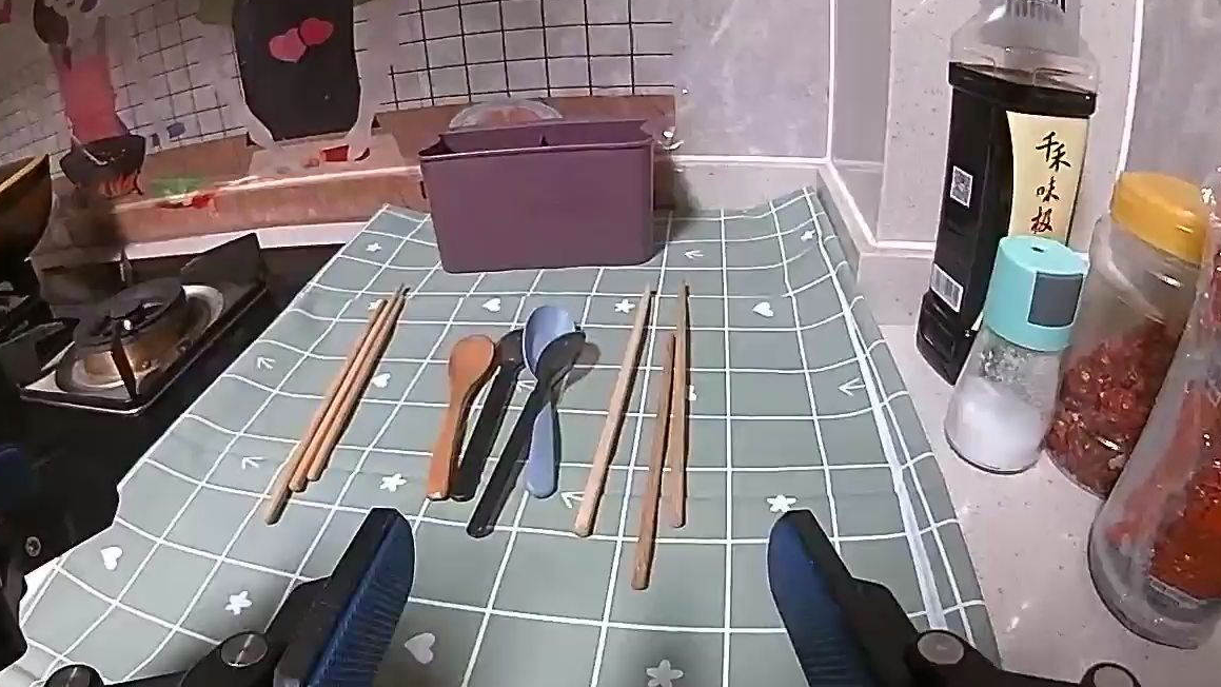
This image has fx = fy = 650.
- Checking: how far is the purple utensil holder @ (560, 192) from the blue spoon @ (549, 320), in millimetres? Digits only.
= 126
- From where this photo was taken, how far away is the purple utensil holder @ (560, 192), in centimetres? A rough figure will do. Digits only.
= 50
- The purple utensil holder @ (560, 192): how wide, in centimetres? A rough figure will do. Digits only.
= 18
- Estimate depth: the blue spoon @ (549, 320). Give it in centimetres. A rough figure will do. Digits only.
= 43
